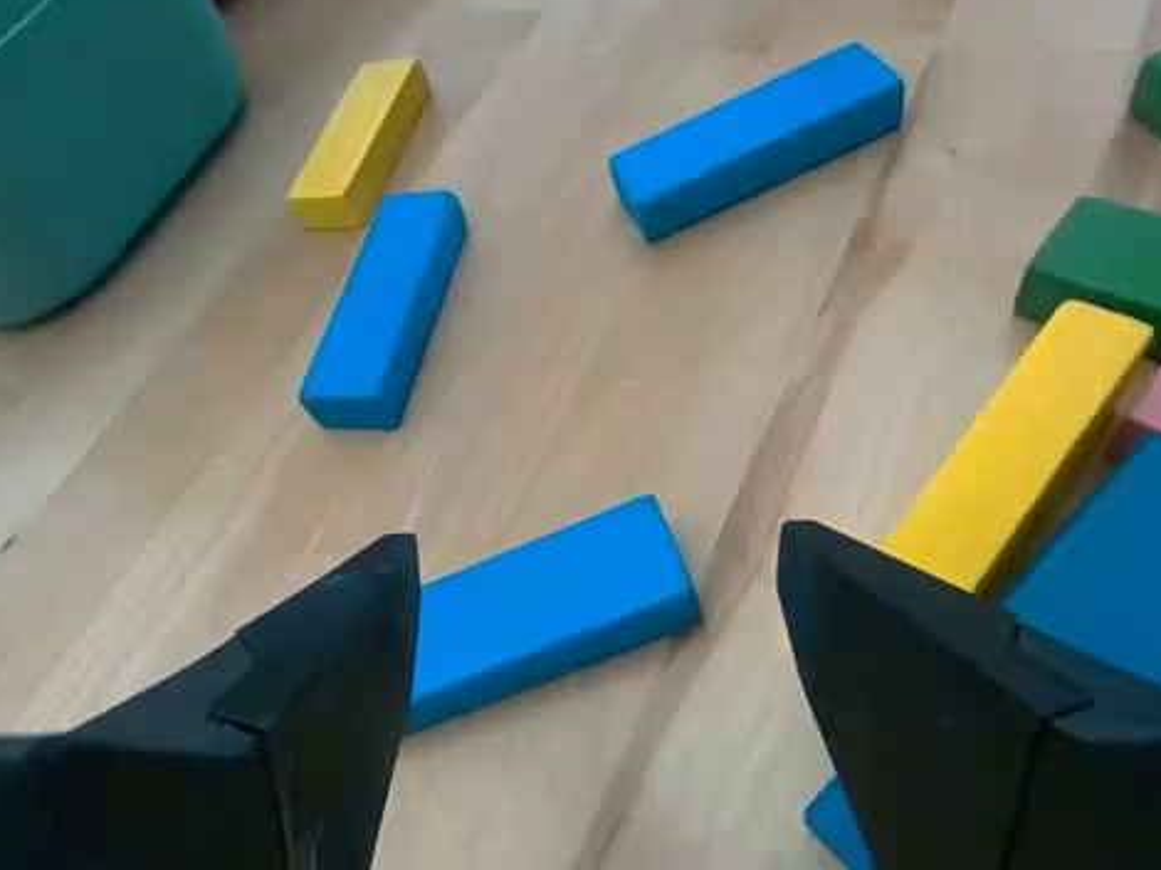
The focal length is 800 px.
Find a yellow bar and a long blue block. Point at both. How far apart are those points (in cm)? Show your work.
Yellow bar: at (334, 198), depth ≈ 25.4 cm
Long blue block: at (581, 594), depth ≈ 15.2 cm
Difference in the image plane ≈ 12.6 cm
Depth difference = 25.4 − 15.2 = 10.2 cm
Total distance = √(difference in the image plane² + depth difference²) = √(12.6² + 10.2²) = 16.2 cm
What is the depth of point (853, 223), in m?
0.200
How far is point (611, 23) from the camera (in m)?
0.282
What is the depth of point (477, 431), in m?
0.201
